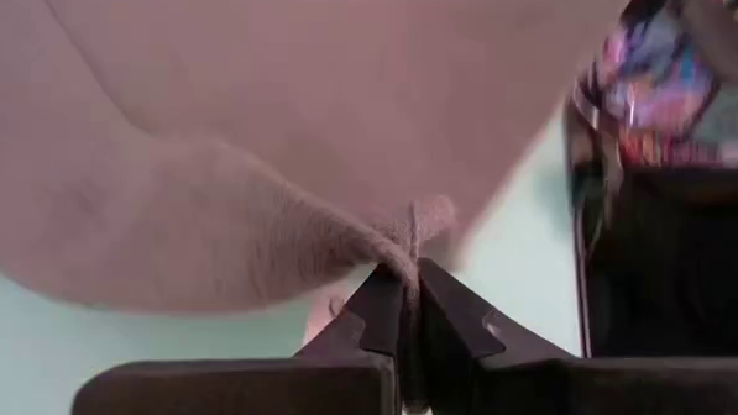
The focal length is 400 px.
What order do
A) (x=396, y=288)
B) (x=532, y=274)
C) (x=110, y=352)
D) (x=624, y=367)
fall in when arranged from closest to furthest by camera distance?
(x=624, y=367) → (x=396, y=288) → (x=110, y=352) → (x=532, y=274)

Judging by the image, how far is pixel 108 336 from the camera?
236mm

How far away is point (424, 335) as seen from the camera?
0.285 ft

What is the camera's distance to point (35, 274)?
22.5cm

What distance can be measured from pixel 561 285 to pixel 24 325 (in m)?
0.465

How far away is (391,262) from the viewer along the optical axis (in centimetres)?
9.7

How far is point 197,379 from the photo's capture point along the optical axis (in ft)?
0.115

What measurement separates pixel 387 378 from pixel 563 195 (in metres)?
0.512

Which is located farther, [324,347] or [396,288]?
[396,288]

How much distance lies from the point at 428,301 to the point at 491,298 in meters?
0.340

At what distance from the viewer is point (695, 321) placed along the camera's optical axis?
2.548 ft

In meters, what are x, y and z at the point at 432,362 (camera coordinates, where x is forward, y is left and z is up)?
(0.082, -0.013, -0.032)

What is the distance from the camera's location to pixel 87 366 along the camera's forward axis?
227 millimetres

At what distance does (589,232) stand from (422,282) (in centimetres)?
45.6

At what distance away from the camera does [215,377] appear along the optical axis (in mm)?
35

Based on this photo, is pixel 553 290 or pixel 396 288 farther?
pixel 553 290

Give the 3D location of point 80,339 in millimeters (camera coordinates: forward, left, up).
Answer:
(230, 167, -76)

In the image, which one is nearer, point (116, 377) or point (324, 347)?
point (116, 377)

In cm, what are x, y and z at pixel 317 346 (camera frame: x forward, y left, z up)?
(6.1, 0.8, -2.1)

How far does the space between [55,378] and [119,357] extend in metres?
0.031

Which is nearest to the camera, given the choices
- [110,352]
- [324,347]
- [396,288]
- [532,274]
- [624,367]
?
[624,367]

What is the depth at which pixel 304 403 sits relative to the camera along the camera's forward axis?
3.6 centimetres

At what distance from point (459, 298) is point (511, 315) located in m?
0.358
